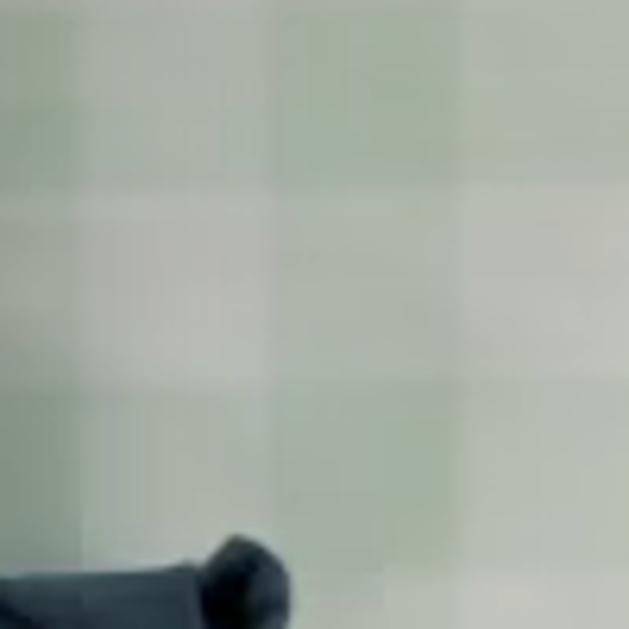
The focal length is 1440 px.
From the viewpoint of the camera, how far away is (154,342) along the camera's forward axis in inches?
12.22

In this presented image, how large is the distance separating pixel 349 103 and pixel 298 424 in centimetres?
7.0

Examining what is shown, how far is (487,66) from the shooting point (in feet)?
1.038

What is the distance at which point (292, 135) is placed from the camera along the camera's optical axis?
315 millimetres

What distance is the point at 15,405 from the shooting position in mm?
309

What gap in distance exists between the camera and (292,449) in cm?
30.9

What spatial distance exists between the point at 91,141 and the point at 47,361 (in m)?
0.049

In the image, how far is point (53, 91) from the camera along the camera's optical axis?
0.315 m

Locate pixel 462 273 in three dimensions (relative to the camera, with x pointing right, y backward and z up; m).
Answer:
(0.031, -0.312, 0.009)

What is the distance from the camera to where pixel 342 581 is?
305 millimetres

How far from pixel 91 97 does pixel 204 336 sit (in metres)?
0.058

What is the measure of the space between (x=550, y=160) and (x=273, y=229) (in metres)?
0.060

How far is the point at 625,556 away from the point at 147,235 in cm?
12.2

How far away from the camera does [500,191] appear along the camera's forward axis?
1.030 feet

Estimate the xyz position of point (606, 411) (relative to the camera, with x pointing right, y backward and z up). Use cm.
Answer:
(6.1, -31.0, -2.1)

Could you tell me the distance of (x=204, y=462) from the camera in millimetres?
308

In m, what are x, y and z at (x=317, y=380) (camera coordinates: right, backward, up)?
(0.001, -0.310, -0.014)

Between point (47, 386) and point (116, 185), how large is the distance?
4.6 centimetres
